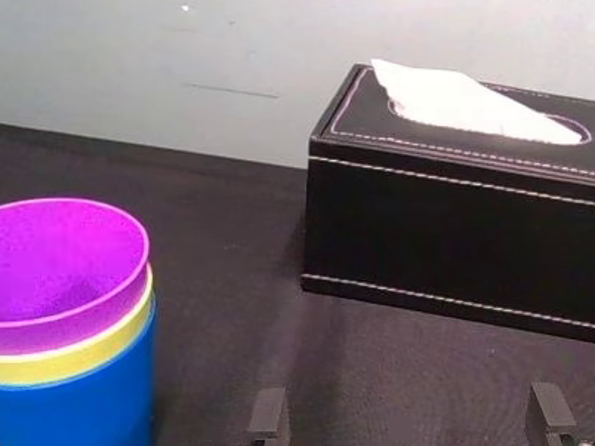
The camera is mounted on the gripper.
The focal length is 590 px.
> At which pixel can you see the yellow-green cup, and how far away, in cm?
42,359, 16.4 cm
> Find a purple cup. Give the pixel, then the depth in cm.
30,267, 21.2 cm
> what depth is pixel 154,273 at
34.8 cm
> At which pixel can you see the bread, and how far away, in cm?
No bread in view, so I can't say.
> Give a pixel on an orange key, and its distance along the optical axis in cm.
The camera can't see the orange key from here.
